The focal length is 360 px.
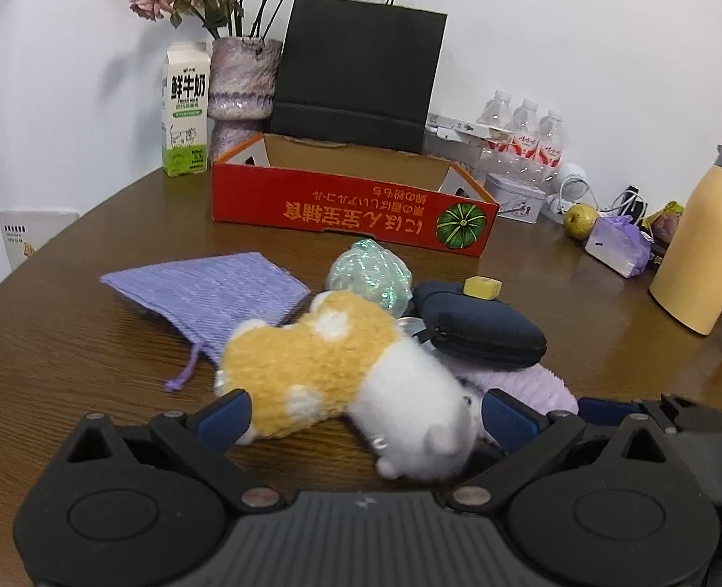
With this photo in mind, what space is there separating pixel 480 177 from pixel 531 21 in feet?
1.23

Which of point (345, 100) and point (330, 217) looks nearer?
point (330, 217)

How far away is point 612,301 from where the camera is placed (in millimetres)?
402

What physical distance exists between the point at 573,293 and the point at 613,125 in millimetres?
545

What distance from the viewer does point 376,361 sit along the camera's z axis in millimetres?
178

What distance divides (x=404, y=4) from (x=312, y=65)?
24.2 cm

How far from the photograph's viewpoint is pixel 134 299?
0.676 feet

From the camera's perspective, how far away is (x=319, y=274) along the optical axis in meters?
0.33

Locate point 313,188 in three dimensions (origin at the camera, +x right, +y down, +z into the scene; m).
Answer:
(-0.052, -0.113, 0.376)

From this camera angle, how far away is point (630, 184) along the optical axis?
0.69 metres

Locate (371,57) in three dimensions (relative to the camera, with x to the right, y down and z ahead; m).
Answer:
(0.015, -0.381, 0.494)

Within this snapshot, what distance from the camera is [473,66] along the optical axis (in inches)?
23.11

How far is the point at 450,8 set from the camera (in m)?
0.52

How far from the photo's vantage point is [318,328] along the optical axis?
183 millimetres

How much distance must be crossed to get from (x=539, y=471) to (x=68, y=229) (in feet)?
1.67

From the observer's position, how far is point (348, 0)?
0.45 m

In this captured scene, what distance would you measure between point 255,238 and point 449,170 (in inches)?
14.37

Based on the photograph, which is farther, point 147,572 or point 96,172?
point 96,172

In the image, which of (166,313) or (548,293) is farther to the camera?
(548,293)

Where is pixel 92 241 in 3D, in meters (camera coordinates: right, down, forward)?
(-0.306, -0.062, 0.325)

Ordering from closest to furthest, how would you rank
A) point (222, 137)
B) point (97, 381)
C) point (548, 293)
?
point (97, 381) → point (548, 293) → point (222, 137)

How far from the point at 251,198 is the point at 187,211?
0.11 m

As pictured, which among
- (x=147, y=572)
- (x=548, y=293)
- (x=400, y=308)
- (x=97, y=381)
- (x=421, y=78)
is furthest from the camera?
(x=421, y=78)
